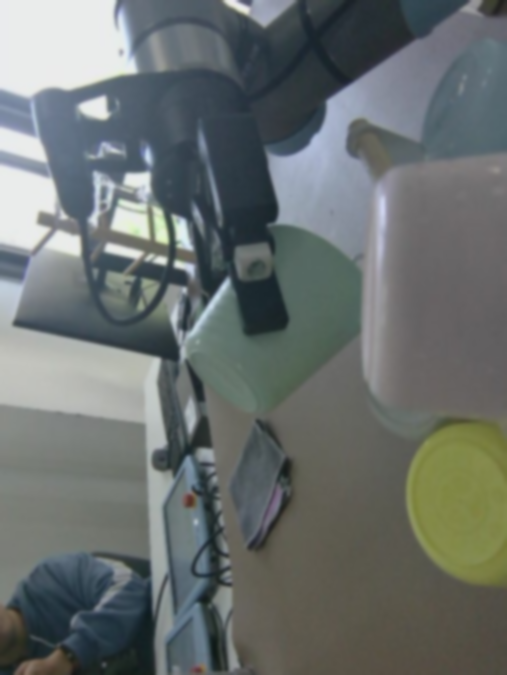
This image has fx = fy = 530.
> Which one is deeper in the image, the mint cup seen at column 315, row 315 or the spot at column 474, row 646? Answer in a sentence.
Out of the spot at column 474, row 646 and the mint cup seen at column 315, row 315, the one further from the camera is the spot at column 474, row 646.
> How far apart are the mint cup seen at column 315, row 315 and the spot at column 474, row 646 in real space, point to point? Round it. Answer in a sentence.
The 3D distance between the mint cup seen at column 315, row 315 and the spot at column 474, row 646 comes to 26 centimetres.
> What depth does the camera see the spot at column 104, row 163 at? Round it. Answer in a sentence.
The distance between the lens and the spot at column 104, row 163 is 34 centimetres.
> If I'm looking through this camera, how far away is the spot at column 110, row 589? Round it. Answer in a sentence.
The distance between the lens and the spot at column 110, row 589 is 140 centimetres.
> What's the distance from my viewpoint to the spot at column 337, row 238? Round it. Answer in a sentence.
The depth of the spot at column 337, row 238 is 64 centimetres.
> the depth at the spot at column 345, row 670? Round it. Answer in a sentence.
The distance from the camera to the spot at column 345, row 670 is 47 centimetres.
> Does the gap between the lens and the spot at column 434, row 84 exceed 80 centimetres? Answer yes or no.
No
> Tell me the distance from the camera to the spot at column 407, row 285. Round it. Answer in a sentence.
The spot at column 407, row 285 appears at a camera distance of 9 centimetres.
